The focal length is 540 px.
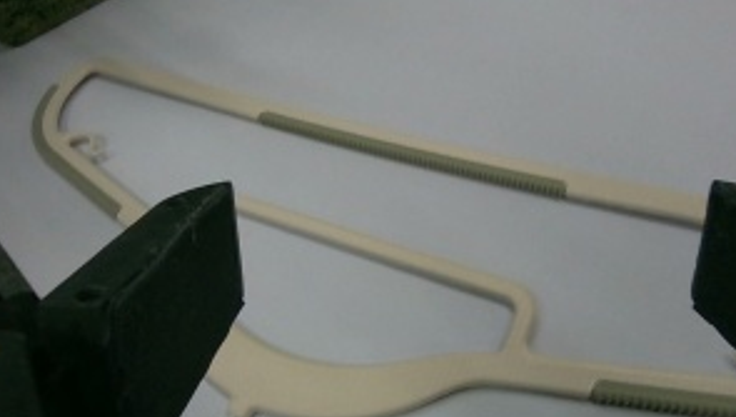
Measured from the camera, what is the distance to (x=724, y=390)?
0.15 metres

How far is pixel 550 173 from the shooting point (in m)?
0.21

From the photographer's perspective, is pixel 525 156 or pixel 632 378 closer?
pixel 632 378

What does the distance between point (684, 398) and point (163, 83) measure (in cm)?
27.7

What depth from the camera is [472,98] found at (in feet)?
0.82

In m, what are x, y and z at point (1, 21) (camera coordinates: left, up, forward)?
(0.223, 0.115, 0.344)

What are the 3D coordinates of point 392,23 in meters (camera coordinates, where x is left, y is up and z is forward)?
(-0.014, 0.104, 0.298)

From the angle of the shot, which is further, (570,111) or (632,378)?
(570,111)

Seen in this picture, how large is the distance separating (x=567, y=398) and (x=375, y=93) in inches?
6.44

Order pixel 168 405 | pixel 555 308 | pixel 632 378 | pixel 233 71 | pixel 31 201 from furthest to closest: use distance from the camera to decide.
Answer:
1. pixel 233 71
2. pixel 31 201
3. pixel 555 308
4. pixel 632 378
5. pixel 168 405

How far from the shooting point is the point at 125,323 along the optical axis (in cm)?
6.7

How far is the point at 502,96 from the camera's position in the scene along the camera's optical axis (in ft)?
0.81

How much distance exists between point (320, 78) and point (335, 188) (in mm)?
76

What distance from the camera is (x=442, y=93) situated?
0.839 ft

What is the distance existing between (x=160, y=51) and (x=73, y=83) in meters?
0.05

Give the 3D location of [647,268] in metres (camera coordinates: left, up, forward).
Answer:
(-0.096, -0.021, 0.180)

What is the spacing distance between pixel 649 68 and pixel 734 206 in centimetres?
18.1

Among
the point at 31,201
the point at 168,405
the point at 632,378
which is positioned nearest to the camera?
the point at 168,405

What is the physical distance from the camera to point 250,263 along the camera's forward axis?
0.22 meters

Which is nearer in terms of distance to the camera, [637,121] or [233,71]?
[637,121]

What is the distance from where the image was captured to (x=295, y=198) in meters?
0.23

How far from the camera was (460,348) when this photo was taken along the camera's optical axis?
0.585 feet

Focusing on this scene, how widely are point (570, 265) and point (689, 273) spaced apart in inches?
1.56
